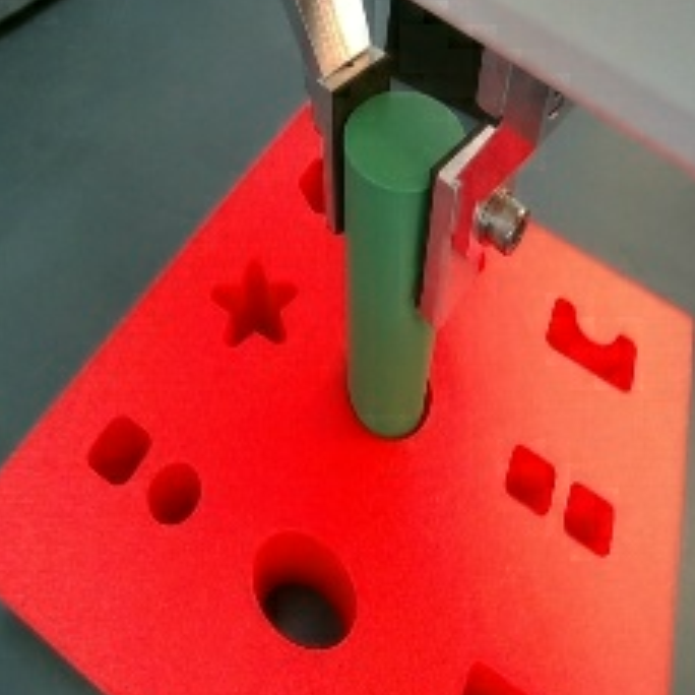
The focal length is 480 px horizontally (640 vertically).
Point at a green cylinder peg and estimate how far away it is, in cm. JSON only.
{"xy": [394, 141], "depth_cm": 12.4}
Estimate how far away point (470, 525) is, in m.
0.174
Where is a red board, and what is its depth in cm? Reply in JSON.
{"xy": [510, 562], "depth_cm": 17.0}
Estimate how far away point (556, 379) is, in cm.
20.8
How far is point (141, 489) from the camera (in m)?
0.166
